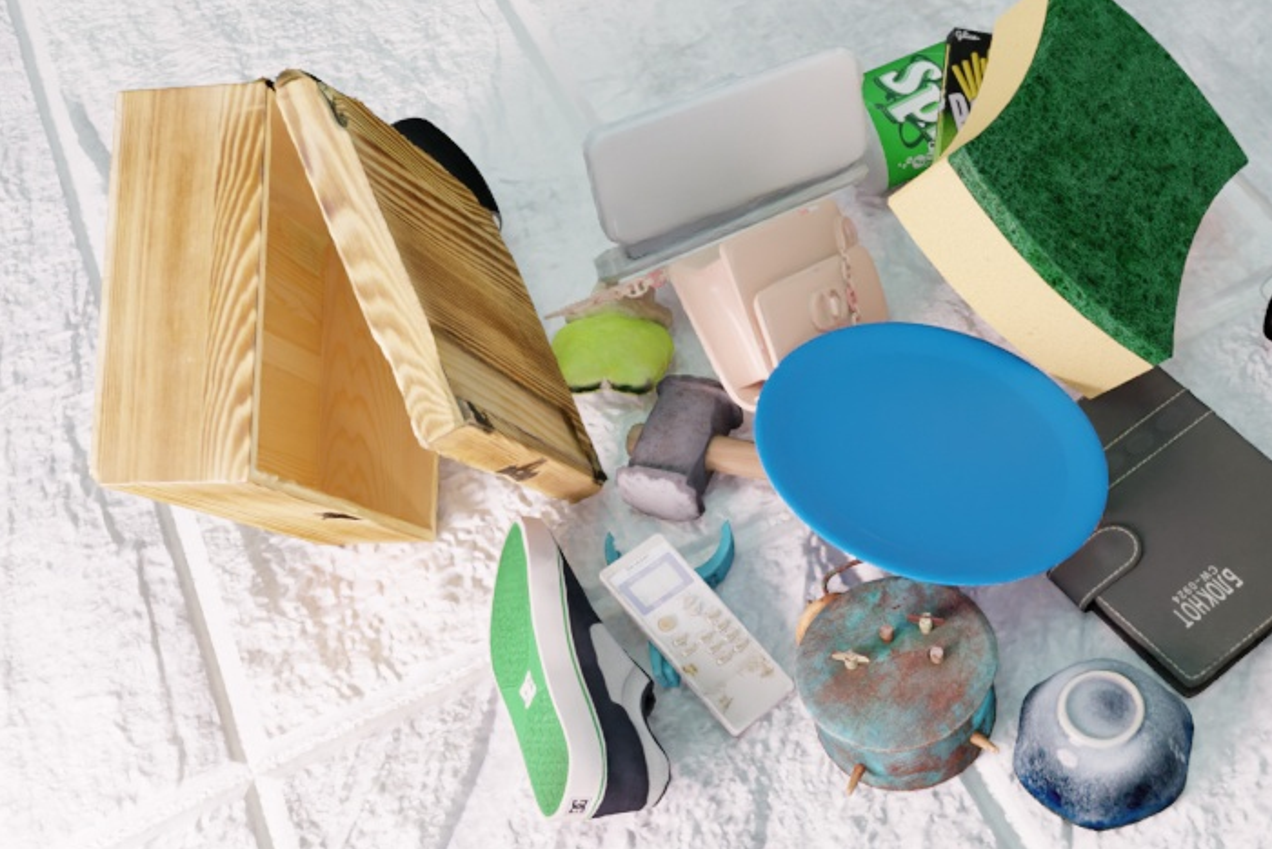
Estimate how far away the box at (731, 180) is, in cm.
117.3
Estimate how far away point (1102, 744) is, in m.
0.954
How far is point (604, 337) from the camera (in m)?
1.185
